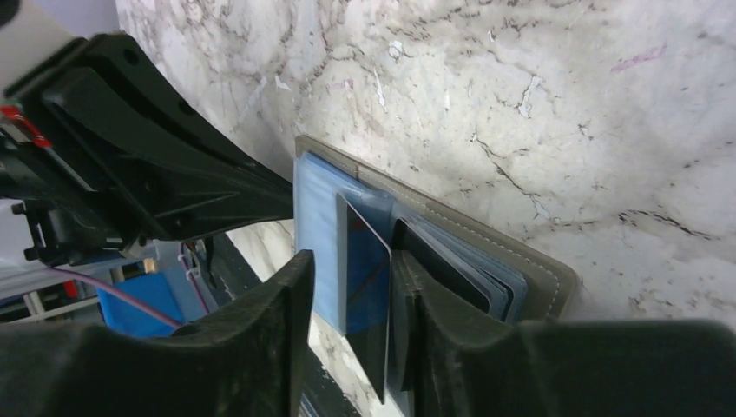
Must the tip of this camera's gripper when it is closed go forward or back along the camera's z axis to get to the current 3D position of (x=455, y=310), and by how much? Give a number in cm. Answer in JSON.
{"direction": "back", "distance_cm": 6.5}

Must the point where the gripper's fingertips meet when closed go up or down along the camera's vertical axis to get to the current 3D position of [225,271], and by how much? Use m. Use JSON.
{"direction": "down", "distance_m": 0.047}

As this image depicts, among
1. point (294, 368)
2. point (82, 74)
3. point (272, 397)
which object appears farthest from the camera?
point (82, 74)

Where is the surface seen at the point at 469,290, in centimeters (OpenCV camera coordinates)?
(3.2, 2.6, 12.3)

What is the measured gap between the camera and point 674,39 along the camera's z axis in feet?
0.269

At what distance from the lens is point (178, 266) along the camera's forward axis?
0.624 meters

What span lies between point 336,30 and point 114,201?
5.73 inches

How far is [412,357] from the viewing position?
91 millimetres

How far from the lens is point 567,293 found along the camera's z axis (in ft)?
0.375

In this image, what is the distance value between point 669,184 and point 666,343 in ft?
0.244

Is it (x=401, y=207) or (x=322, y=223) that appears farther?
(x=322, y=223)

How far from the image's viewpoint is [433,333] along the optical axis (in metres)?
0.070

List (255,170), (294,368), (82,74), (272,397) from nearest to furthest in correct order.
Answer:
(272,397), (294,368), (82,74), (255,170)

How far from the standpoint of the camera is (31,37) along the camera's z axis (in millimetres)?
162

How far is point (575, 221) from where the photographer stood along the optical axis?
10.8 centimetres

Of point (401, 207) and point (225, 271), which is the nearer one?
point (401, 207)

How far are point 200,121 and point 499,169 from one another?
0.514 ft

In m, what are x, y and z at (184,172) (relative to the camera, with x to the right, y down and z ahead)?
(-0.094, -0.019, 0.188)

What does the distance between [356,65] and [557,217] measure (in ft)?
0.345

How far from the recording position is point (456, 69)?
126 mm

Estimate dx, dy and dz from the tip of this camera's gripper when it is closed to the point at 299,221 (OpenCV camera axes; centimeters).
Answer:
(-3.1, -1.2, 5.3)

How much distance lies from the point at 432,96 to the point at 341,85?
57mm

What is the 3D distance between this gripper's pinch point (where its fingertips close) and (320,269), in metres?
0.050

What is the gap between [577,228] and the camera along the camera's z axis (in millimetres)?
108

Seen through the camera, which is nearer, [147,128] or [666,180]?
[666,180]

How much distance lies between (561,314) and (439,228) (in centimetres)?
5.2

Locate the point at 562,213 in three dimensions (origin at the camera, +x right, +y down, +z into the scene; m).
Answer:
(0.056, 0.001, 0.110)
